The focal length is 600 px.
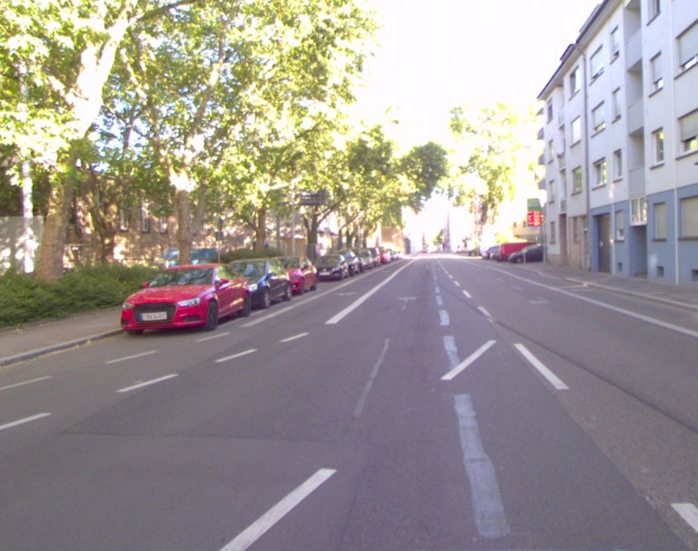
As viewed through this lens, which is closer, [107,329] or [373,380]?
[373,380]

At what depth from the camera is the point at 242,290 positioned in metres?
15.3

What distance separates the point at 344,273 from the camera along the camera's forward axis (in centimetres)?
3235

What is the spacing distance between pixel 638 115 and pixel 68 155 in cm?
2053

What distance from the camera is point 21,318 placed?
13.8 metres

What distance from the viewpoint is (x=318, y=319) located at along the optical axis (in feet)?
49.2

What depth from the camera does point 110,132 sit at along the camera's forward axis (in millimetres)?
39896

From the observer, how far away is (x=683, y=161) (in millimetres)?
18839

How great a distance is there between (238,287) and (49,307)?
13.5 ft

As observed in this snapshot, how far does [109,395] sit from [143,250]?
47.4 metres

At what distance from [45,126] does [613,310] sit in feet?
46.1

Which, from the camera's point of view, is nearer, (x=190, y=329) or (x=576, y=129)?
(x=190, y=329)

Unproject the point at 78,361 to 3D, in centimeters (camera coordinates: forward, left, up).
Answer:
(1094, 448, -144)

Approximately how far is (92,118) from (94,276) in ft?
18.6

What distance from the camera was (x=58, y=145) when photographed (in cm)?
1396

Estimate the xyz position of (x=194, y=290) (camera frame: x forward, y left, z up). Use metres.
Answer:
(13.27, 3.13, -0.31)

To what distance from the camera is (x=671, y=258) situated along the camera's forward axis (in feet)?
66.5

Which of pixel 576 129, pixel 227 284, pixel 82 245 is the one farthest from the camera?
pixel 82 245

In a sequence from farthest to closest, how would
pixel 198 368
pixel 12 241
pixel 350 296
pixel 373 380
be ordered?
pixel 12 241, pixel 350 296, pixel 198 368, pixel 373 380

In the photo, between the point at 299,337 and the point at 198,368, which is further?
the point at 299,337

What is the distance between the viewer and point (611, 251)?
28575mm

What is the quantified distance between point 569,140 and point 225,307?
28.4 m

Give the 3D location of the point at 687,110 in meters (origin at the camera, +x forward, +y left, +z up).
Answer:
(18.37, -11.23, 5.44)
